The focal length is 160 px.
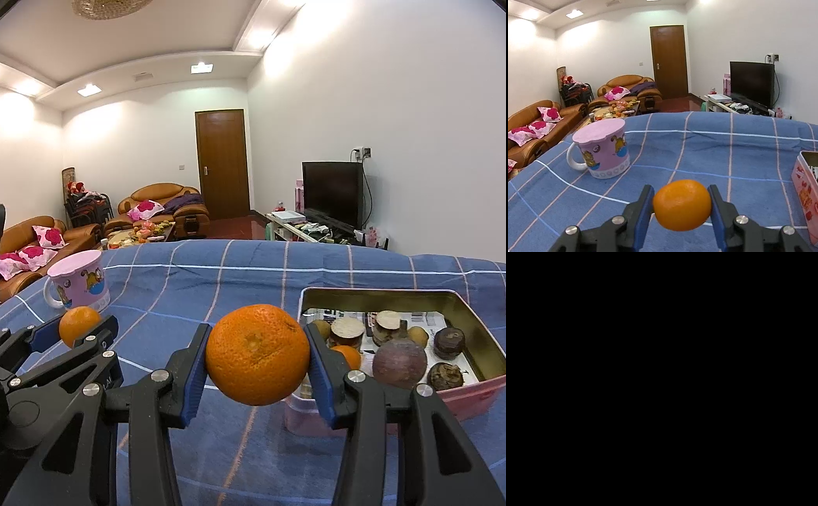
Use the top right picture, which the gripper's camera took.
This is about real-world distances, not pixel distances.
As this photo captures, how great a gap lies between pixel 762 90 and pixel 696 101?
2639 mm

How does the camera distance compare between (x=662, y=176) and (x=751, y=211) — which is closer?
(x=751, y=211)

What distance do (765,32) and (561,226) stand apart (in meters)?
2.034

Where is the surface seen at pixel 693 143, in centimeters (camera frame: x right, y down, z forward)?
(5.9, 3.3, 30.3)

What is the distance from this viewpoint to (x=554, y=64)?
350.9 centimetres

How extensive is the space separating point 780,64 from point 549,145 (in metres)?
2.824

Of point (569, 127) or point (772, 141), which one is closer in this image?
point (772, 141)

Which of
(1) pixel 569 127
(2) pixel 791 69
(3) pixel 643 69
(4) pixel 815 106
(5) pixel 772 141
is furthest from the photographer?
(3) pixel 643 69

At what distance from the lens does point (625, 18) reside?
3548mm

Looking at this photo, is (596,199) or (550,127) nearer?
(596,199)

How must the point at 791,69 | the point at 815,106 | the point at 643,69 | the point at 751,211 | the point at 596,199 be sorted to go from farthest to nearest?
1. the point at 643,69
2. the point at 791,69
3. the point at 815,106
4. the point at 596,199
5. the point at 751,211

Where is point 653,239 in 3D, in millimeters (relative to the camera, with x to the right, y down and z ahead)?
(-14, 125, 147)

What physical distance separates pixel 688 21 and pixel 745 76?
3.048 m

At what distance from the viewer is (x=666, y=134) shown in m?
0.334

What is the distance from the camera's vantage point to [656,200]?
3.73 inches

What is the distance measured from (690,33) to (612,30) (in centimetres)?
202.5

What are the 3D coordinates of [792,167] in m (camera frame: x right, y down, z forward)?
(0.228, 0.065, 0.210)

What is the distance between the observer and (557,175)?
0.270 meters

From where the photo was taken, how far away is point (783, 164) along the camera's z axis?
22.0cm

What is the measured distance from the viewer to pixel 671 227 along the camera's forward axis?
0.085 m

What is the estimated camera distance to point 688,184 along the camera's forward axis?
3.89 inches

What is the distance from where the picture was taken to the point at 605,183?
0.251m

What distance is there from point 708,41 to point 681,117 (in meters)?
3.080
